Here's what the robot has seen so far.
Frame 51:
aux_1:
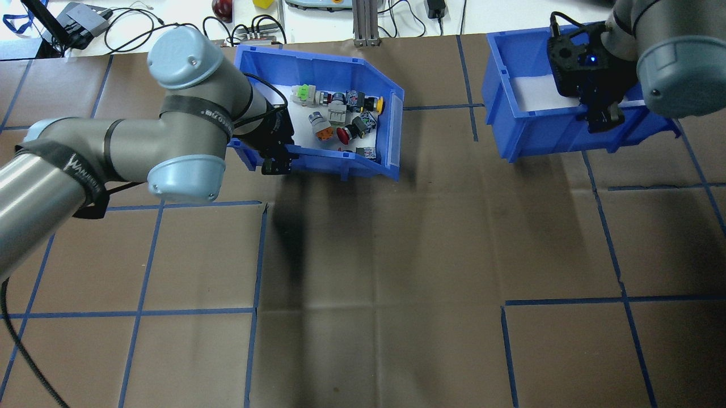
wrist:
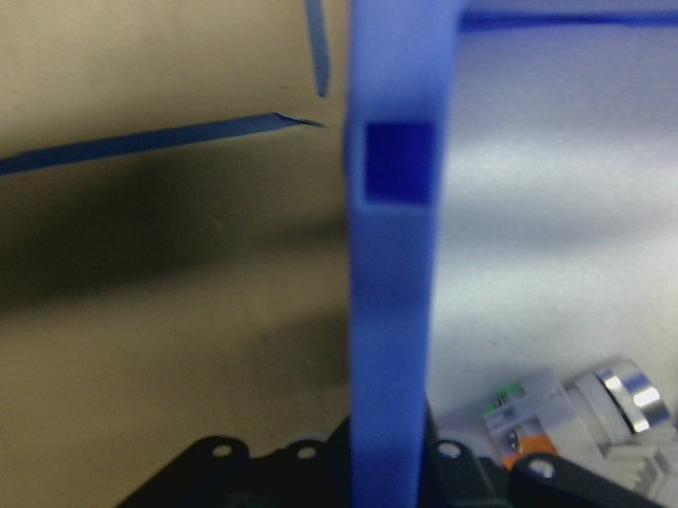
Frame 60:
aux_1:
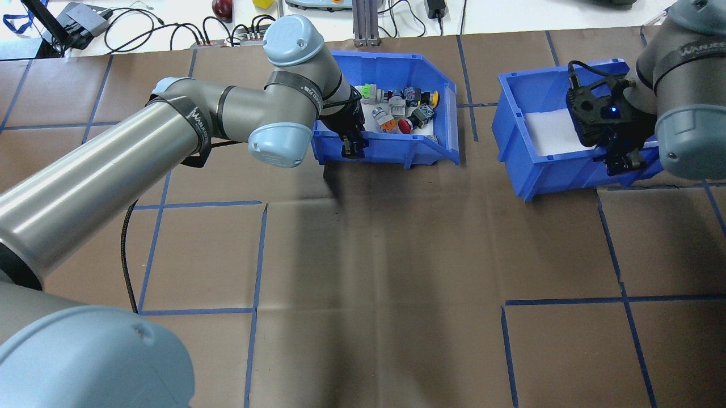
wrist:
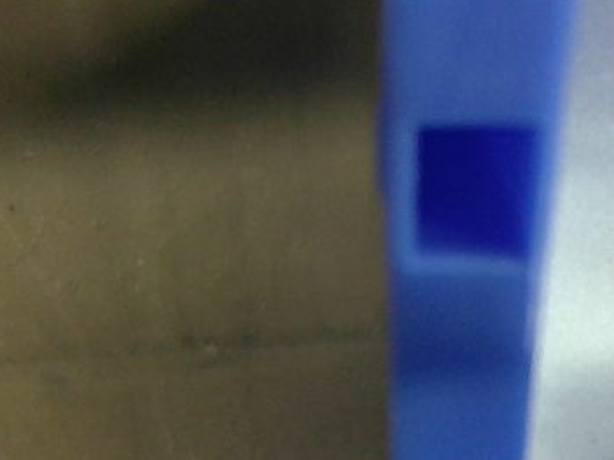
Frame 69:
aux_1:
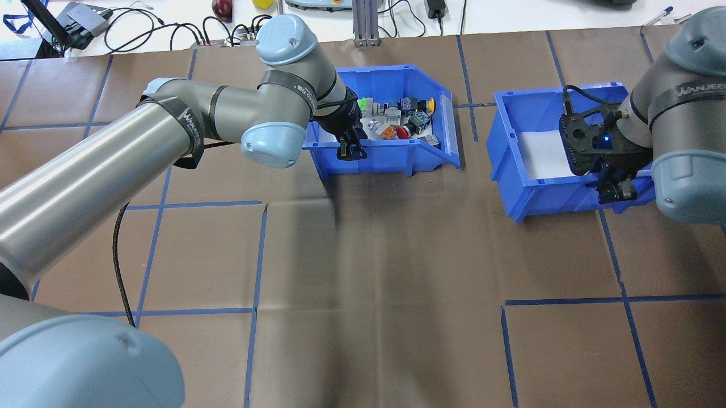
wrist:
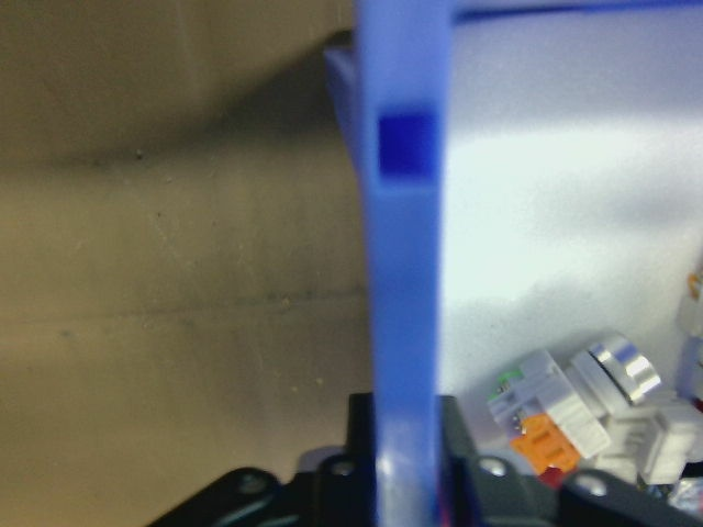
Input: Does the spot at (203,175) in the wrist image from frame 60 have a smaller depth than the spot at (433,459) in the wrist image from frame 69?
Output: No.
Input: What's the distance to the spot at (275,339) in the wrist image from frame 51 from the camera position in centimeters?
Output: 31.6 cm.
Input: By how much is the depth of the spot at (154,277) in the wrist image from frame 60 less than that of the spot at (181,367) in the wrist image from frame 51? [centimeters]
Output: 7.2 cm.
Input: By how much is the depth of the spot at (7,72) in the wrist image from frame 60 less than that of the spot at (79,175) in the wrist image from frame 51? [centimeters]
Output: 4.8 cm.
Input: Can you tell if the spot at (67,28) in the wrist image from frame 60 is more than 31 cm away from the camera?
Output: No.
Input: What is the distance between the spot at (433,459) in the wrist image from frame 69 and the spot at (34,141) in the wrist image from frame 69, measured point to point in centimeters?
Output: 19.6 cm.
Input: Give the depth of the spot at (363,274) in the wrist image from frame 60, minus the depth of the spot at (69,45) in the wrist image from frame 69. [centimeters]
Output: 4.7 cm.
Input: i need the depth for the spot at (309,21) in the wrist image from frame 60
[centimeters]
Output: 21.3 cm.
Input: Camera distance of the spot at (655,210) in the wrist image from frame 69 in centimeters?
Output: 22.6 cm.
